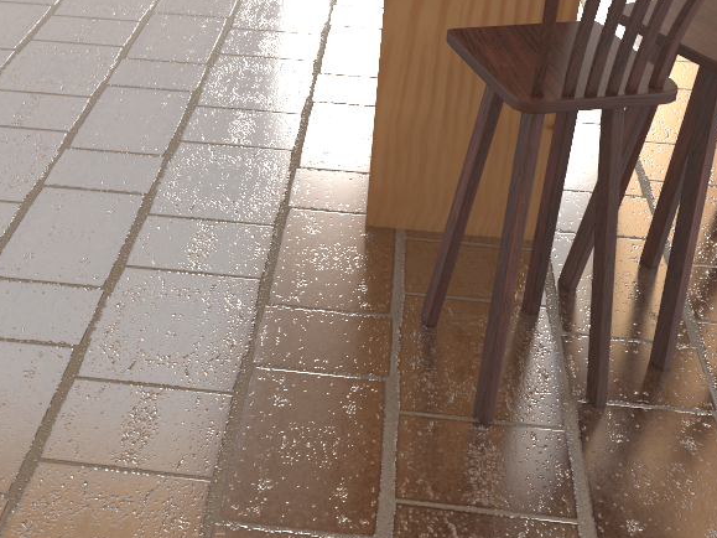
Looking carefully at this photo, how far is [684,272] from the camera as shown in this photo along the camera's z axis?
9.36 ft

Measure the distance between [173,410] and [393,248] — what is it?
979 mm

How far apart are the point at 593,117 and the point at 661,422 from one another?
1.75 metres

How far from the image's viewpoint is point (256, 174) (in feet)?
12.2

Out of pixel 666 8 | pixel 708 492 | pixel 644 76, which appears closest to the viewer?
pixel 666 8

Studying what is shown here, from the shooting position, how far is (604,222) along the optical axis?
2594 millimetres

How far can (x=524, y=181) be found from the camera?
2.48 metres

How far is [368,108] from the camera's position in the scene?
166 inches

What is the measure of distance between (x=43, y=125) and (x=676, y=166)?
2.18m

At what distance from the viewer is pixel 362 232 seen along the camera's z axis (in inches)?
136

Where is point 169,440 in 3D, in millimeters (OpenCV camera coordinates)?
(-450, 407, 2602)

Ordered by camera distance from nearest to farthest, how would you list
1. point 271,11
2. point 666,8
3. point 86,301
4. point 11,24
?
point 666,8 < point 86,301 < point 11,24 < point 271,11

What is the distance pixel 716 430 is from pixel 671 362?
0.80 ft

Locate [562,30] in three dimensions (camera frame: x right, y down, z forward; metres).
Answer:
(0.49, -0.57, 2.64)

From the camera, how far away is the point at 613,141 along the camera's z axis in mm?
2500

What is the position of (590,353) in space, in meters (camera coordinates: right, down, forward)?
(0.57, 0.21, 2.80)

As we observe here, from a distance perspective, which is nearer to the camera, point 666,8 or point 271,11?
point 666,8

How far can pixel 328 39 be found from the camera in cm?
477

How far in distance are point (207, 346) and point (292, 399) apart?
0.31 m

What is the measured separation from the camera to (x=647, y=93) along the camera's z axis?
7.73ft

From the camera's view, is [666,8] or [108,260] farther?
[108,260]

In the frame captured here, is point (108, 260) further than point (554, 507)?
Yes

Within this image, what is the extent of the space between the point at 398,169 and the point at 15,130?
1.46 meters
